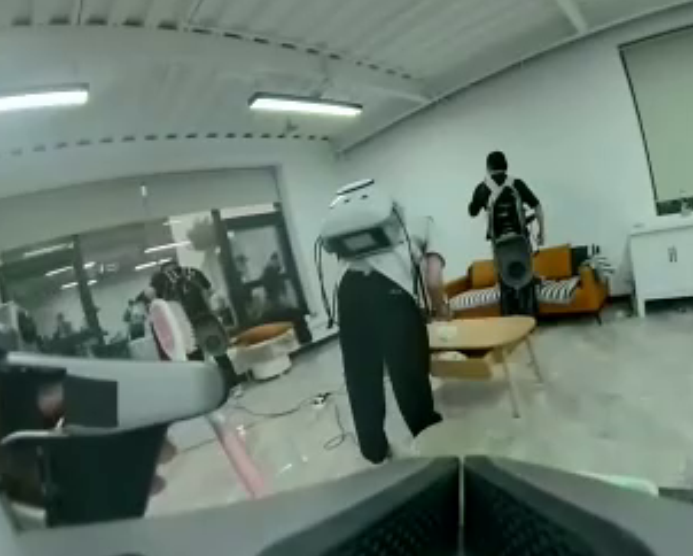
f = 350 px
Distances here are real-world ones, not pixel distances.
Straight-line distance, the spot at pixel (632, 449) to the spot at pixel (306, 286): 4.33 m.
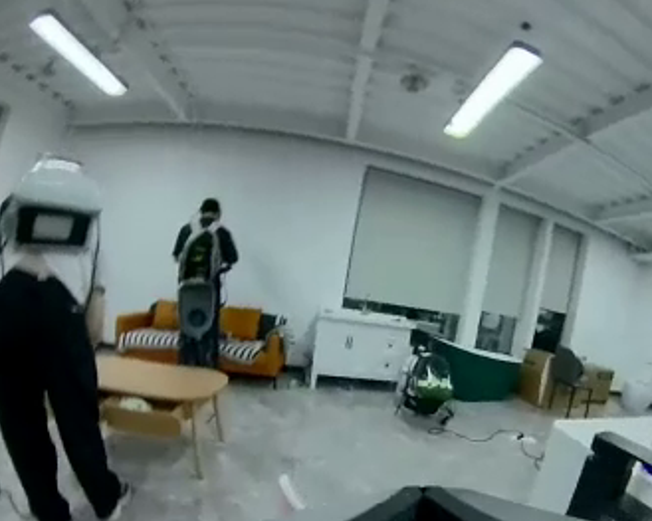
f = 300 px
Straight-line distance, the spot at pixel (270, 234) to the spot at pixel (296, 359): 1.42 m.
